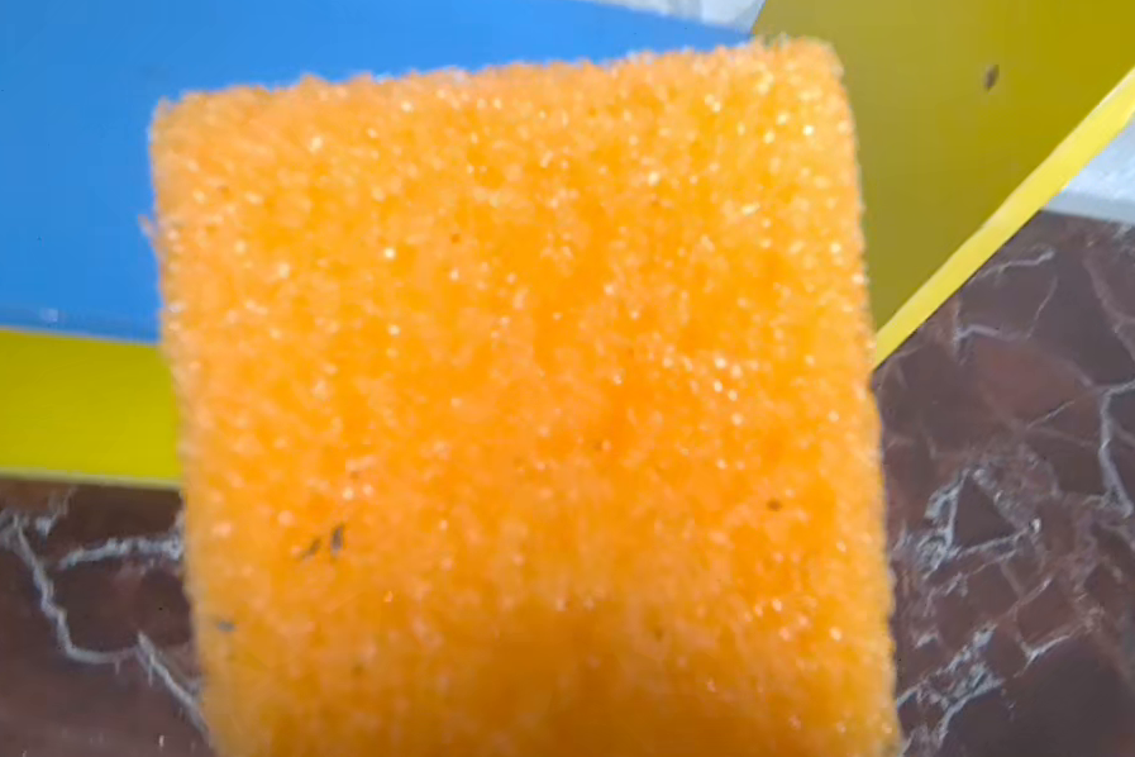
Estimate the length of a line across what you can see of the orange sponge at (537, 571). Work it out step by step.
Physical size ≈ 5.9 cm
Edges: (189, 599), (885, 544)
Size in the image = √((885 − 189)² + (599 − 544)²) = 698 px
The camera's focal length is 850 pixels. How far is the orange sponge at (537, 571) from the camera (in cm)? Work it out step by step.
Distance from the camera = focal length × physical size ÷ size in the image = 850 × 5.9 ÷ 698 = 7.2 cm
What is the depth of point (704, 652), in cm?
7.2
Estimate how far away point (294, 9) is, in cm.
37.9
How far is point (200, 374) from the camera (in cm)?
7.1
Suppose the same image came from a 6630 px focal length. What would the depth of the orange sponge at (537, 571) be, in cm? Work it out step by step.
Distance from the camera = focal length × physical size ÷ size in the image = 6630 × 5.9 ÷ 698 = 56.0 cm
